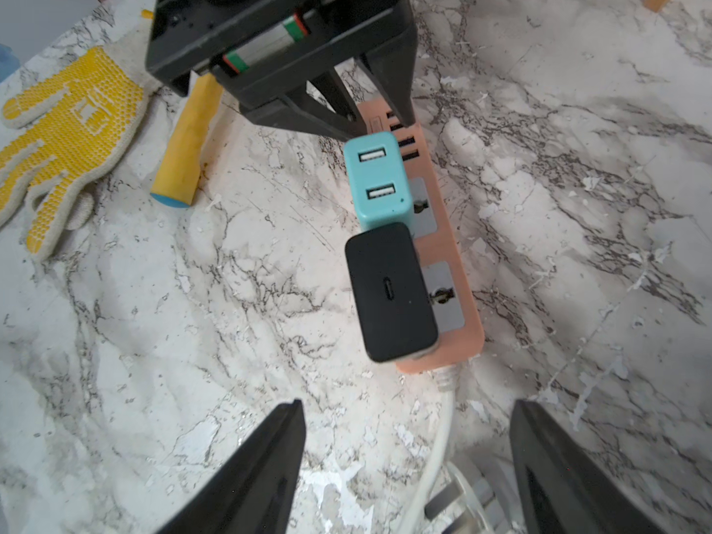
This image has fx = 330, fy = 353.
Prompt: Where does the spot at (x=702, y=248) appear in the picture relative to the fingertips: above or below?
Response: above

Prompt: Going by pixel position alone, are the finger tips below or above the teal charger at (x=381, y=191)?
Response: below

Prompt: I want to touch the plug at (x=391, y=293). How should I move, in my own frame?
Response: 0.4 centimeters to the left, 1.2 centimeters up, 4.3 centimeters forward

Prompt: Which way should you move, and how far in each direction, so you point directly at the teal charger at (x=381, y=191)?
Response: 0.8 centimeters to the left, 4.0 centimeters up

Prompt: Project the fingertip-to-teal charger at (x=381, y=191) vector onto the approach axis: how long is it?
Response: 7.5 centimeters

